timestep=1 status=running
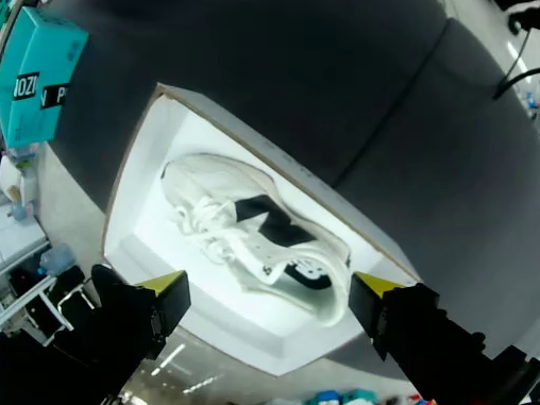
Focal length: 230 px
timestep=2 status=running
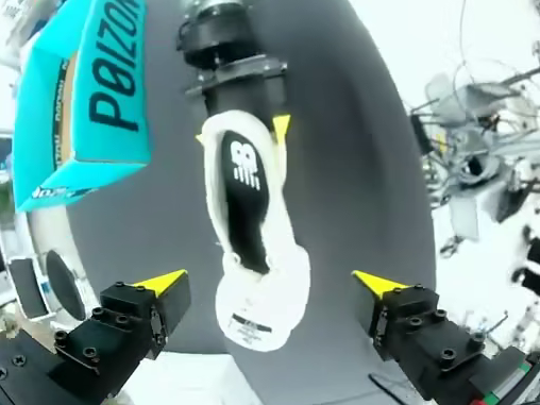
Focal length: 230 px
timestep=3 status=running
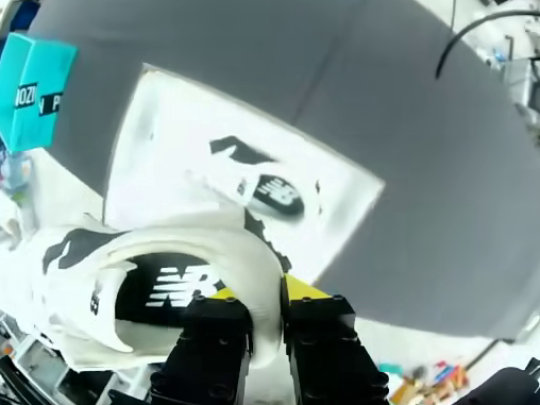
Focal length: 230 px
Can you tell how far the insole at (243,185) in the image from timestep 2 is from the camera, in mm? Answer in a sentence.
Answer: The depth of the insole at (243,185) in the image from timestep 2 is 272 mm.
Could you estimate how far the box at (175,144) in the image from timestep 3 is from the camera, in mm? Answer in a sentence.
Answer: From where the picture was taken, the box at (175,144) in the image from timestep 3 is about 309 mm away.
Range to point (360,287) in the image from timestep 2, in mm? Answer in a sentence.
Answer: Point (360,287) in the image from timestep 2 has a depth from the camera of 95 mm.
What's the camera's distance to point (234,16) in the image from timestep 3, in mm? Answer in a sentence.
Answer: From the lens, point (234,16) in the image from timestep 3 is about 288 mm away.
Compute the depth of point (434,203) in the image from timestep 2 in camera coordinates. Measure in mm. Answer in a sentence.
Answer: The camera is separated from point (434,203) in the image from timestep 2 by 849 mm.
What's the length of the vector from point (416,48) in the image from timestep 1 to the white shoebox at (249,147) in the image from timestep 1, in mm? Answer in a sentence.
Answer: The straight-line distance between point (416,48) in the image from timestep 1 and the white shoebox at (249,147) in the image from timestep 1 is 284 mm.
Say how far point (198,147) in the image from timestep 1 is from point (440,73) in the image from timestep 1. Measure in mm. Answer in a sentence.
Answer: Measured point to point, point (198,147) in the image from timestep 1 and point (440,73) in the image from timestep 1 are 381 mm apart.
